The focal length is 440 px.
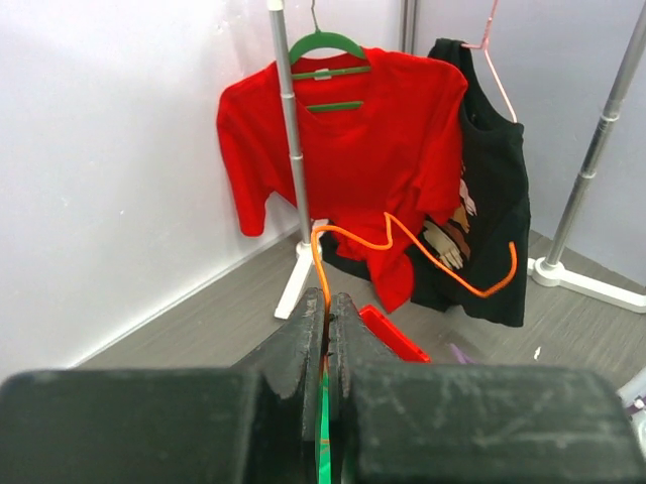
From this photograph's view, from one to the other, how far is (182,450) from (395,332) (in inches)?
27.71

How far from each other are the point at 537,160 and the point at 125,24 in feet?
2.620

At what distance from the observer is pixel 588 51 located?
0.733m

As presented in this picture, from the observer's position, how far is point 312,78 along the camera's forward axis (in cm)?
69.3

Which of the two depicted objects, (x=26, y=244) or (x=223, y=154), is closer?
(x=26, y=244)

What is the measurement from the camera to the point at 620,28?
685 mm

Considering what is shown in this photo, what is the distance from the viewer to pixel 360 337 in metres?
0.099

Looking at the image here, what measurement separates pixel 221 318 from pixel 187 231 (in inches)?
7.10

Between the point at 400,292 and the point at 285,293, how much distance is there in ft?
0.737

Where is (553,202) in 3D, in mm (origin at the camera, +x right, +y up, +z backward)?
(498, 86, -929)

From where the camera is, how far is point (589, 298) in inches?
32.23

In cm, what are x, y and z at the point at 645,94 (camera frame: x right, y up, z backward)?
(53.1, 24.3, -70.3)

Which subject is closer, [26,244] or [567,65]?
[26,244]

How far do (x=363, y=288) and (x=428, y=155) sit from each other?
0.292 meters

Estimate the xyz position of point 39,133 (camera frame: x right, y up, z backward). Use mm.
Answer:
(-387, 148, -599)

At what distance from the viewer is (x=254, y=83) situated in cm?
71.6

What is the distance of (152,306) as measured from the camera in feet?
2.840

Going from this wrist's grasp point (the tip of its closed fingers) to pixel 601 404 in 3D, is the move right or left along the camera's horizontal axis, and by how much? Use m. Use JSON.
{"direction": "right", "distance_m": 0.021}

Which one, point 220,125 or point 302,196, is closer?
point 220,125

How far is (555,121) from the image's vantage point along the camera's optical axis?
839 mm

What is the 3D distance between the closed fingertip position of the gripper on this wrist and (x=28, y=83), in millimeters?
606

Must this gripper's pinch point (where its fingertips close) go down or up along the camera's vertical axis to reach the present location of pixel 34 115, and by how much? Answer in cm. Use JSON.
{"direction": "up", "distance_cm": 18.8}

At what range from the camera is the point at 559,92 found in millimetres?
805

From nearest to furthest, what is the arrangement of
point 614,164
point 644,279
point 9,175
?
point 9,175 → point 614,164 → point 644,279

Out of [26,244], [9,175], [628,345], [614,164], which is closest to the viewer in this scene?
[9,175]

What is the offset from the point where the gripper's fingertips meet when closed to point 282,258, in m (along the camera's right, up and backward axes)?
(-0.090, -0.018, -0.810)

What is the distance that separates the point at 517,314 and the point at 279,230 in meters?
0.552
